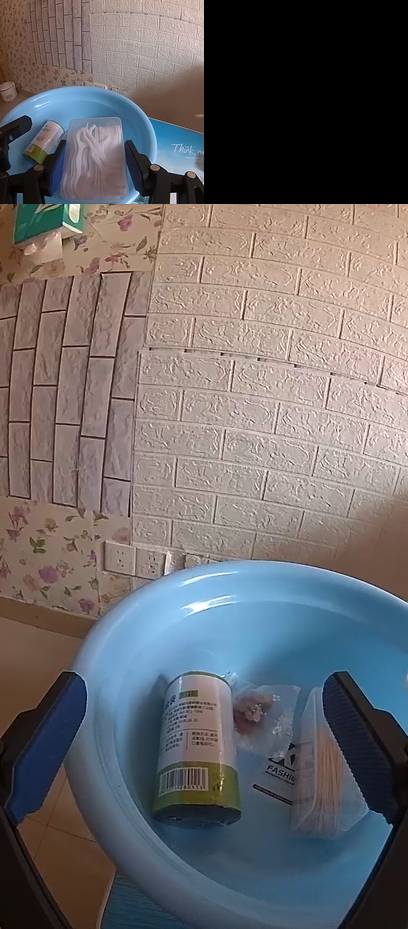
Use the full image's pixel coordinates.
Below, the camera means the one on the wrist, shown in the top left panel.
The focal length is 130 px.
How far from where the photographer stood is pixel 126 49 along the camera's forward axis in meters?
0.670

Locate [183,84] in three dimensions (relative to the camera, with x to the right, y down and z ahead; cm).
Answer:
(45.7, -10.4, 61.1)

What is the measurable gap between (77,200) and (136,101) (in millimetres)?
786

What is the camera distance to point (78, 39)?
763mm

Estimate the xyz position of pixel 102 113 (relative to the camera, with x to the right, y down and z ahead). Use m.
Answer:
(0.001, 0.022, 0.261)

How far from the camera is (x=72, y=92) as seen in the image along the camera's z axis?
271 mm

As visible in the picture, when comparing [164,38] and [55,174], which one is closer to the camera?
[55,174]

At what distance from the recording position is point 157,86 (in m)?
0.701

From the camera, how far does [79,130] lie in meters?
0.124

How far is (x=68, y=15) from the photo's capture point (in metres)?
0.684

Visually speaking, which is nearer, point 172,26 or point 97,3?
point 172,26

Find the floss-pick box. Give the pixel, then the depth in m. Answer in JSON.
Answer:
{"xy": [96, 160], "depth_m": 0.100}

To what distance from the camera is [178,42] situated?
1.693ft

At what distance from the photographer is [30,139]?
0.227m

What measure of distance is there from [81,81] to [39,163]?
31.76 inches

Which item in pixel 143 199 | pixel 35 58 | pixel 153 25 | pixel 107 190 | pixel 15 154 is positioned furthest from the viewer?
pixel 35 58

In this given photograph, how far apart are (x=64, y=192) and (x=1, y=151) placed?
59 mm

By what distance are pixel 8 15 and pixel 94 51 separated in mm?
1134
